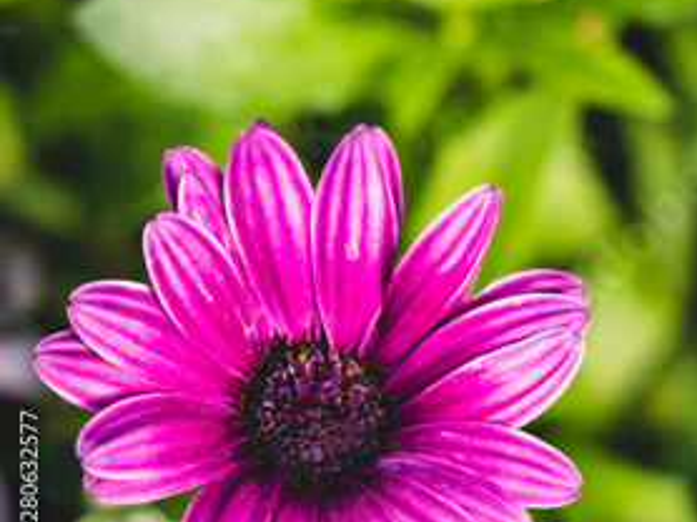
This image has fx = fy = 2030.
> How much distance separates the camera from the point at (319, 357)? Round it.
The camera sees the point at (319, 357) at a depth of 23 cm.
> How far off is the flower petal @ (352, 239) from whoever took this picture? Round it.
Relative to the camera, the flower petal @ (352, 239) sits at a depth of 22 cm.
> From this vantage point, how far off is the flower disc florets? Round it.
The depth of the flower disc florets is 23 cm.
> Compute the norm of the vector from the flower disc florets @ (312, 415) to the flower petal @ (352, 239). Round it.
In the real scene, the flower disc florets @ (312, 415) and the flower petal @ (352, 239) are separated by 2 cm, point to point.
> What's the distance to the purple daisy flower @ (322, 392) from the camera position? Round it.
The distance between the lens and the purple daisy flower @ (322, 392) is 23 cm.
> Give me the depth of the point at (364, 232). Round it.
The camera sees the point at (364, 232) at a depth of 22 cm.
